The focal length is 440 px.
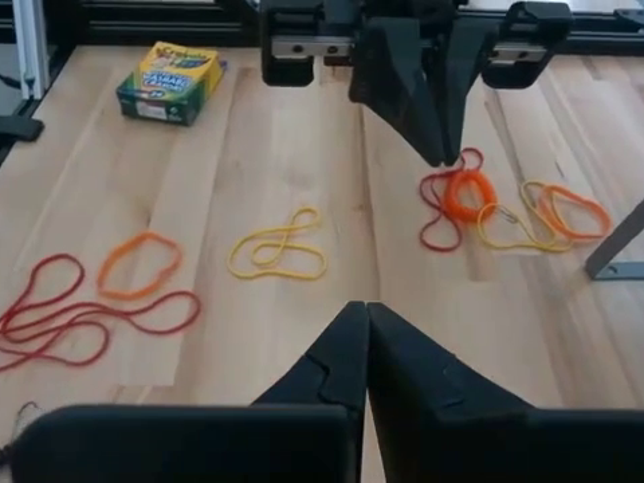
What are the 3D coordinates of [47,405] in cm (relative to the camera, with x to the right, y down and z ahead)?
(-17.0, 10.2, 27.0)

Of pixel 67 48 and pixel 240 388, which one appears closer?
pixel 240 388

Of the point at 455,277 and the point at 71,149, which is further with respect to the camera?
the point at 71,149

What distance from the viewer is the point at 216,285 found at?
0.324m

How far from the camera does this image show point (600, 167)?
1.347 feet

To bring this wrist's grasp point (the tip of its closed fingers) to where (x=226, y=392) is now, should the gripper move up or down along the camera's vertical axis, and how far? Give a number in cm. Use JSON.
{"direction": "down", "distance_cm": 7.7}

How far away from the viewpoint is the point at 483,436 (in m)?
0.043

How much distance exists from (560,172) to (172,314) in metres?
0.364

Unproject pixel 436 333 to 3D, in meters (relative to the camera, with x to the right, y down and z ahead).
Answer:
(0.081, 0.065, 0.303)

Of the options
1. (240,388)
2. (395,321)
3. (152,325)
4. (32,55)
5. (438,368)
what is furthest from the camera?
(32,55)

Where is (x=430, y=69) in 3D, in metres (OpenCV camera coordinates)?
(0.064, -0.101, 0.253)

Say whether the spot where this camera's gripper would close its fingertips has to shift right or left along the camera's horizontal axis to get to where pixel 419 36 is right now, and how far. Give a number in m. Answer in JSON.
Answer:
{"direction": "right", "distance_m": 0.043}

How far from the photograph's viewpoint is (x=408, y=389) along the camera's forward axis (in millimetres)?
66

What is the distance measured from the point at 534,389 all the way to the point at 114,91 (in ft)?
1.583

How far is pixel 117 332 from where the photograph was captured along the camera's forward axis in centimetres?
30.0

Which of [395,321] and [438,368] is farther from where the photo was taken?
[395,321]

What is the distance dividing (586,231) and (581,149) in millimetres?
110

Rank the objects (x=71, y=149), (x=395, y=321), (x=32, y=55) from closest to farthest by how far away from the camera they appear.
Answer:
(x=395, y=321)
(x=71, y=149)
(x=32, y=55)

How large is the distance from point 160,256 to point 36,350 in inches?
3.99

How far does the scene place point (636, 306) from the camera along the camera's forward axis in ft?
1.043

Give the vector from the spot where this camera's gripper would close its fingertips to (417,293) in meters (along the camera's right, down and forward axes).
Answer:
(0.059, 0.019, 0.214)

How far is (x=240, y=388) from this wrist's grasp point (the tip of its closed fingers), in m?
0.196

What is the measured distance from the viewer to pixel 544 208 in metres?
0.374

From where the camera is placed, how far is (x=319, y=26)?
9.50 inches

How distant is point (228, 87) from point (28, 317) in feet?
0.978

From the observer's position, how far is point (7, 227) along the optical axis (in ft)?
1.164

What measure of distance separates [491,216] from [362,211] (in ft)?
0.364
